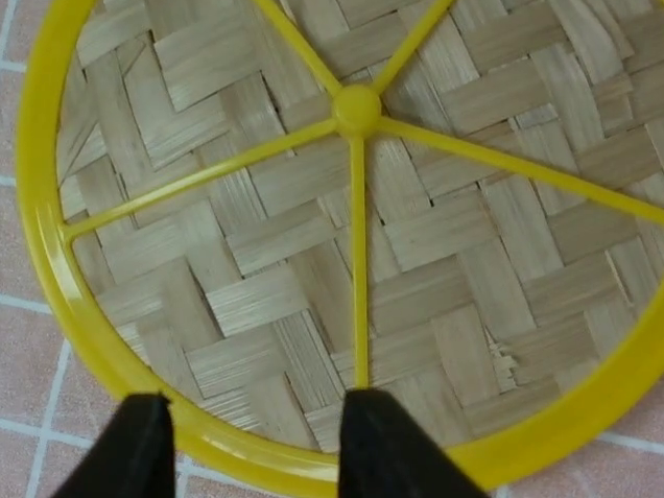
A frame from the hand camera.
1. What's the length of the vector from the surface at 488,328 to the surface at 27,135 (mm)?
Looks like 156 mm.
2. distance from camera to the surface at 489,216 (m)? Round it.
Its depth is about 0.28 m.
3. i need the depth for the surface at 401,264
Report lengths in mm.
Somewhere near 278 mm.
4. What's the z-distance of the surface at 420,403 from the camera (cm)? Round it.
The surface at 420,403 sits about 28 cm away.
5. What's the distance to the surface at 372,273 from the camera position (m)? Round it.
0.28 m or so.
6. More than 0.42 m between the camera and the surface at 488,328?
no
